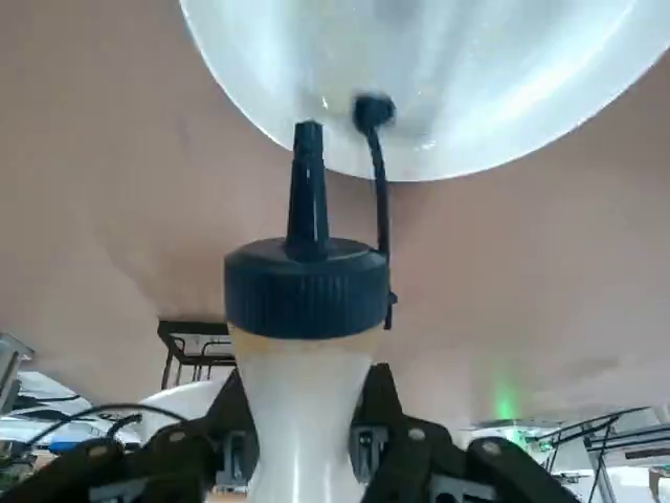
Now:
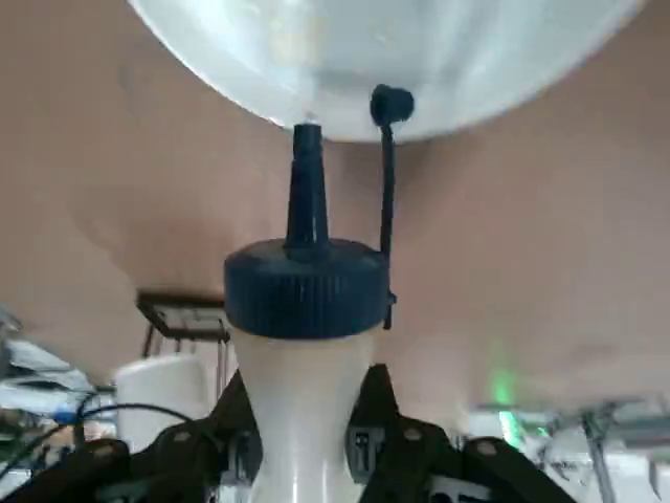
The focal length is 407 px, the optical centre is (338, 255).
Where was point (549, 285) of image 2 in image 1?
[553, 302]
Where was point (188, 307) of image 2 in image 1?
[206, 333]
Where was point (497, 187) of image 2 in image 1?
[508, 215]
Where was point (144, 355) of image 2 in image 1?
[162, 385]
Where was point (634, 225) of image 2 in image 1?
[632, 246]
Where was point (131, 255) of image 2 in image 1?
[156, 284]
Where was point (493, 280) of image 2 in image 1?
[501, 298]
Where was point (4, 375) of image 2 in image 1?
[11, 407]
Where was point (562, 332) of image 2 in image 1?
[565, 346]
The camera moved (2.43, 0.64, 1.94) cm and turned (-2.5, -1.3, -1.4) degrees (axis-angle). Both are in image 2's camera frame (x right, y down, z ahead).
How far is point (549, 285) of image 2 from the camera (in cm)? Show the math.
Match in image 1: (553, 302)
Lens distortion: small
Corrected for the turn = (553, 302) rotated by (2.5, 1.3, 1.4) degrees = (563, 290)
Disparity in x = 563 − 549 = 14 px
Pixels from centre = 563 − 338 = 225 px
Depth = (focal length × move right − pixels from centre × move ahead) ÷ disparity = (407 × 2.43 − 225 × 1.94) ÷ 14 = (989.01 − 436.5) ÷ 14 = 552.51 ÷ 14 = 39.5 cm
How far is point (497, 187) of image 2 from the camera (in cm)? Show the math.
Match in image 1: (508, 215)
Lens distortion: small
Corrected for the turn = (508, 215) rotated by (2.5, 1.3, 1.4) degrees = (521, 201)
Disparity in x = 521 − 497 = 24 px
Pixels from centre = 521 − 338 = 183 px
Depth = (focal length × move right − pixels from centre × move ahead) ÷ disparity = (407 × 2.43 − 183 × 1.94) ÷ 24 = (989.01 − 355.02) ÷ 24 = 633.99 ÷ 24 = 26.4 cm
